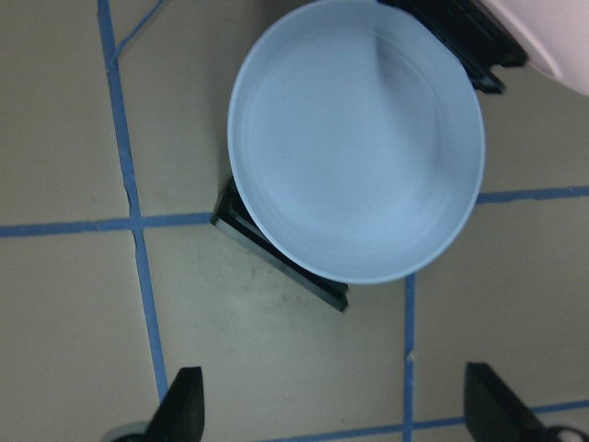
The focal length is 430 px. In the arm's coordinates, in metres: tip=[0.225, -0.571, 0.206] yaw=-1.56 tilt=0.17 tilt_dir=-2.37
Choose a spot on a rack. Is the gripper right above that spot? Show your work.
Rack: pixel (322, 293)
Spot straight below the gripper: (290, 255)
Offset right in the picture ≈ 0.023 m
Offset up in the picture ≈ -0.031 m
Picture right, in the arm's axes = (cos(yaw), sin(yaw)) = (cos(-1.56), sin(-1.56)) = (0.011, -1.000)
Picture up, in the arm's axes = (-sin(yaw), cos(yaw)) = (1.000, 0.011)
Move = offset right × picture right + offset up × picture up = 0.023 × (0.011, -1.000) + (-0.031) × (1.000, 0.011) = (-0.031, -0.023) m
Target = tip + move = (0.225, -0.571) + (-0.031, -0.023) = (0.194, -0.594) m
Length of the move = √((-0.031)² + (-0.023)²) = 0.039 m
Lined up (within 0.02 m)? 0.039 ≥ 0.02, so no
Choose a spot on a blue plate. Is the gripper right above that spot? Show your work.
Blue plate: pixel (354, 152)
Spot straight below the gripper: (290, 255)
Offset right in the picture ≈ 0.060 m
Offset up in the picture ≈ 0.066 m
Picture right, in the arm's axes = (cos(yaw), sin(yaw)) = (cos(-1.56), sin(-1.56)) = (0.011, -1.000)
Picture up, in the arm's axes = (-sin(yaw), cos(yaw)) = (1.000, 0.011)
Move = offset right × picture right + offset up × picture up = 0.060 × (0.011, -1.000) + 0.066 × (1.000, 0.011) = (0.067, -0.059) m
Target = tip + move = (0.225, -0.571) + (0.067, -0.059) = (0.292, -0.630) m
Length of the move = √(0.067² + (-0.059)²) = 0.089 m
Lined up (within 0.02 m)? 0.089 ≥ 0.02, so no
